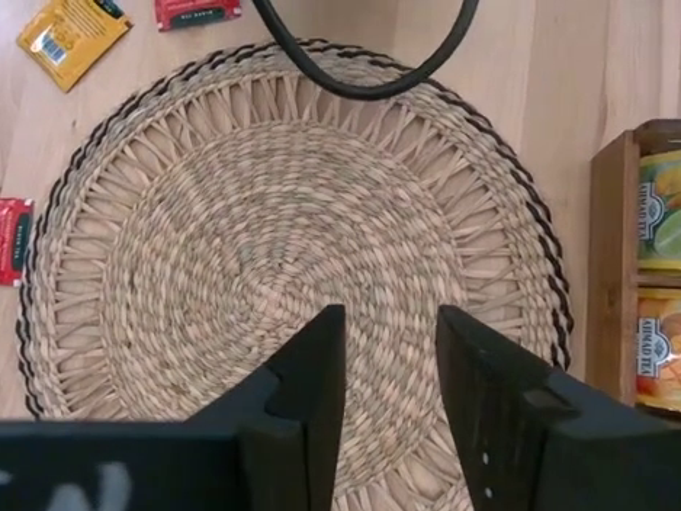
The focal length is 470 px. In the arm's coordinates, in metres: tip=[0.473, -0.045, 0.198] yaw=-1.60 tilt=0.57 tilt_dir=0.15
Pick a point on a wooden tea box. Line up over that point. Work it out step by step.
Wooden tea box: at (628, 263)
Spot straight below the gripper: (391, 348)
Gap right in the picture ≈ 0.129 m
Gap up in the picture ≈ 0.044 m
Picture right, in the arm's axes = (cos(yaw), sin(yaw)) = (cos(-1.60), sin(-1.60)) = (-0.029, -1.000)
Picture up, in the arm's axes = (-sin(yaw), cos(yaw)) = (1.000, -0.029)
Move = gap right * picture right + gap up * picture up = 0.129 * (-0.029, -1.000) + 0.044 * (1.000, -0.029) = (0.040, -0.130) m
Target = tip + move = (0.473, -0.045) + (0.040, -0.130) = (0.513, -0.175) m
Length of the move = sqrt(0.040^2 + (-0.130)^2) = 0.136 m
Lined up already (within 0.02 m)? 0.136 >= 0.02, so no
